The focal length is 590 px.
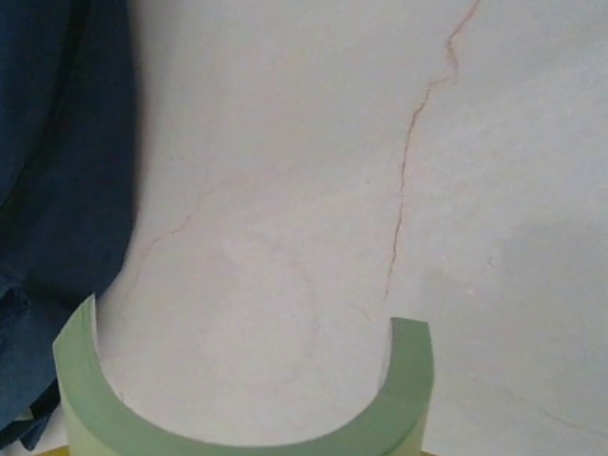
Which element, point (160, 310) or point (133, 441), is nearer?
point (133, 441)

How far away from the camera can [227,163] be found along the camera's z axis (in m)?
0.230

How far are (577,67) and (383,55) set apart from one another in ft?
0.194

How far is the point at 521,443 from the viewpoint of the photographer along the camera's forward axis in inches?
7.44

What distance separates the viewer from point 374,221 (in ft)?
0.684

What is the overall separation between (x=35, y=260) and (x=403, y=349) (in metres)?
0.169

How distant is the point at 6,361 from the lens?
0.203 meters

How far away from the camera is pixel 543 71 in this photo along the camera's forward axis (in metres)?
0.193

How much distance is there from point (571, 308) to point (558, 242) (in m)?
0.020

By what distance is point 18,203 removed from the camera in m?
0.197

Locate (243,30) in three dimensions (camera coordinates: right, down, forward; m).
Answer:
(-0.024, -0.075, 0.230)

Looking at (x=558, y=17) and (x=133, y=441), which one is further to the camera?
(x=558, y=17)

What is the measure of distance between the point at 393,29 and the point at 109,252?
136 millimetres

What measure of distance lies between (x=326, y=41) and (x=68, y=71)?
93mm

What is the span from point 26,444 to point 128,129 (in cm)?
15.1

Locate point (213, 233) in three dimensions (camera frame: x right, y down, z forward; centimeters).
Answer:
(-3.6, 0.2, 23.1)

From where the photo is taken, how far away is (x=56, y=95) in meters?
0.203

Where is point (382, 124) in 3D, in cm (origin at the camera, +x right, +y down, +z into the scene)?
(2.6, -3.5, 20.9)

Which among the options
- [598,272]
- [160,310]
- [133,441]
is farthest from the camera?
[160,310]

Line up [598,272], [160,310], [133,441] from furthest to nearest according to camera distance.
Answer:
[160,310]
[598,272]
[133,441]

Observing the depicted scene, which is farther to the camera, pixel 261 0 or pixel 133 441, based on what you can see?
pixel 261 0

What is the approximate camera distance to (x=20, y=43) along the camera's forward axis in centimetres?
18.9

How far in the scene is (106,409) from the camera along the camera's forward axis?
6.2 cm
